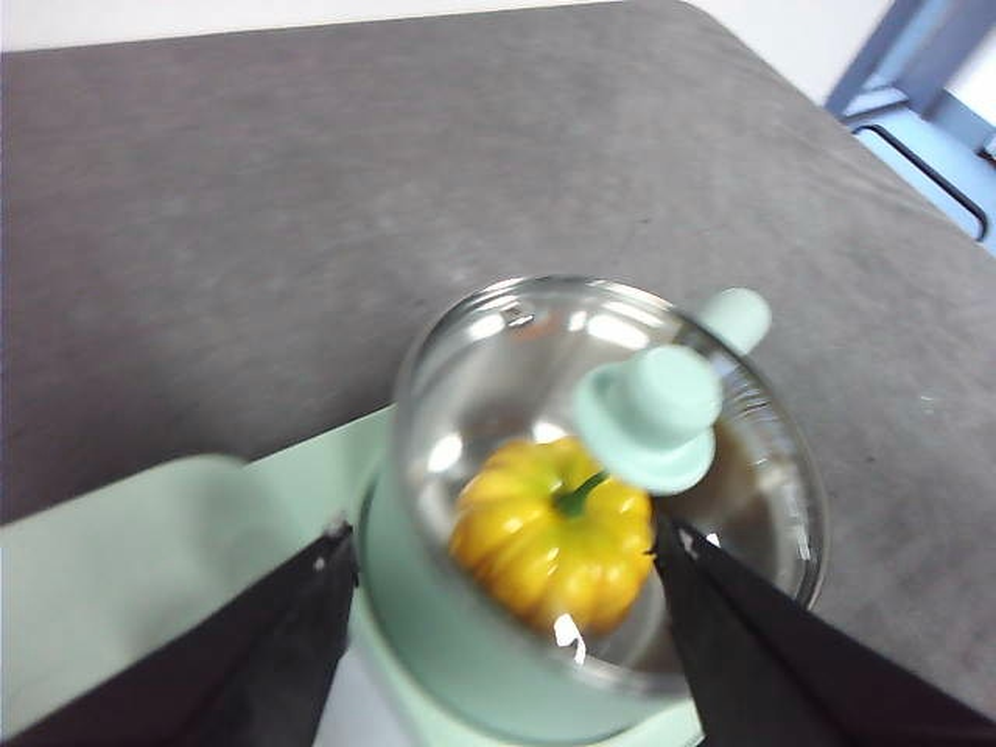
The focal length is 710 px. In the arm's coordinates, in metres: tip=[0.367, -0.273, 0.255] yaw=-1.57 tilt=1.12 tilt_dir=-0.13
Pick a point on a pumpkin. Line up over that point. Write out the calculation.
Pumpkin: at (548, 539)
Where the gripper would land: (417, 722)
Gap right in the picture ≈ 0.044 m
Gap up in the picture ≈ 0.070 m
Picture right, in the arm's axes = (cos(yaw), sin(yaw)) = (cos(-1.57), sin(-1.57)) = (0.001, -1.000)
Picture up, in the arm's axes = (-sin(yaw), cos(yaw)) = (1.000, 0.001)
Move = gap right * picture right + gap up * picture up = 0.044 * (0.001, -1.000) + 0.070 * (1.000, 0.001) = (0.070, -0.044) m
New position = tip + move = (0.367, -0.273) + (0.070, -0.044) = (0.437, -0.317) m
Distance to move = sqrt(0.070^2 + (-0.044)^2) = 0.083 m
Lined up to begin with (within 0.02 m)? 0.083 >= 0.02, so no
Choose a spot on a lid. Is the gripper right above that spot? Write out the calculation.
Lid: at (483, 358)
Where the gripper would land: (417, 722)
Gap right in the picture ≈ 0.010 m
Gap up in the picture ≈ 0.122 m
Picture right, in the arm's axes = (cos(yaw), sin(yaw)) = (cos(-1.57), sin(-1.57)) = (0.001, -1.000)
Picture up, in the arm's axes = (-sin(yaw), cos(yaw)) = (1.000, 0.001)
Move = gap right * picture right + gap up * picture up = 0.010 * (0.001, -1.000) + 0.122 * (1.000, 0.001) = (0.122, -0.010) m
New position = tip + move = (0.367, -0.273) + (0.122, -0.010) = (0.489, -0.283) m
Distance to move = sqrt(0.122^2 + (-0.010)^2) = 0.122 m
Lined up (within 0.02 m)? 0.122 >= 0.02, so no
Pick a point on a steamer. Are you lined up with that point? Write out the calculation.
Steamer: at (741, 452)
Where the gripper would land: (417, 722)
Gap right in the picture ≈ 0.120 m
Gap up in the picture ≈ 0.109 m
Picture right, in the arm's axes = (cos(yaw), sin(yaw)) = (cos(-1.57), sin(-1.57)) = (0.001, -1.000)
Picture up, in the arm's axes = (-sin(yaw), cos(yaw)) = (1.000, 0.001)
Move = gap right * picture right + gap up * picture up = 0.120 * (0.001, -1.000) + 0.109 * (1.000, 0.001) = (0.109, -0.120) m
New position = tip + move = (0.367, -0.273) + (0.109, -0.120) = (0.476, -0.393) m
Distance to move = sqrt(0.109^2 + (-0.120)^2) = 0.162 m
Lined up (within 0.02 m)? 0.162 >= 0.02, so no
